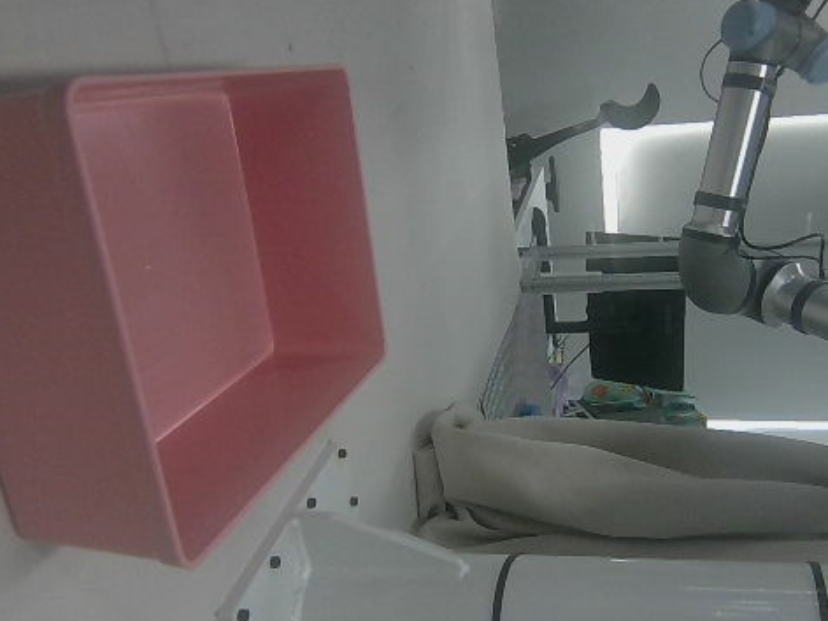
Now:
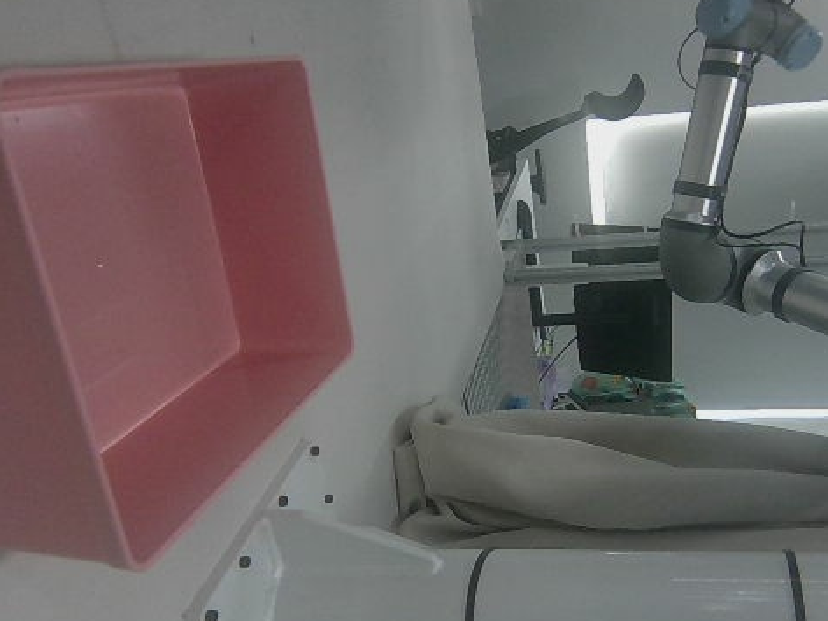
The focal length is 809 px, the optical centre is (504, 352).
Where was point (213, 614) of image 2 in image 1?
[244, 613]
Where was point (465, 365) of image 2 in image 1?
[483, 371]
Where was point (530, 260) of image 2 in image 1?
[545, 268]
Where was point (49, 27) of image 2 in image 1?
[105, 33]
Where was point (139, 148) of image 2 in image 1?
[184, 152]
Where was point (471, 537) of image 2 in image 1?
[490, 542]
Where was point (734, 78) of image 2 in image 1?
[757, 90]
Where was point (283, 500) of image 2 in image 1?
[311, 502]
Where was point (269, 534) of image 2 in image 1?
[298, 534]
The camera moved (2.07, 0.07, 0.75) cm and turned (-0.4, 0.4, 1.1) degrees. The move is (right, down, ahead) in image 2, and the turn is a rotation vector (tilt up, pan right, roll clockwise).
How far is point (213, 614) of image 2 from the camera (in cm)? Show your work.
Same point in image 1: (244, 613)
Lens distortion: small
Corrected for the turn = (244, 613) rotated by (0.4, -0.4, -1.1) degrees = (243, 612)
Parallax in x = 243 - 213 = 30 px
Pixels from centre = 243 - 504 = -261 px
Depth = (focal length × move right - pixels from centre × move ahead) / parallax = (809 × 2.07 - (-261) × 0.75) / 30 = (1674.63 - (-195.75)) / 30 = 1870.38 / 30 = 62.3 cm
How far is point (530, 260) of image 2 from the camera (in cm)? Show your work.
Same point in image 1: (545, 268)
Lens distortion: small
Corrected for the turn = (545, 268) rotated by (0.4, -0.4, -1.1) degrees = (538, 262)
Parallax in x = 538 - 530 = 8 px, too small to triangulate
Depth by eye ≈ 198.5 cm
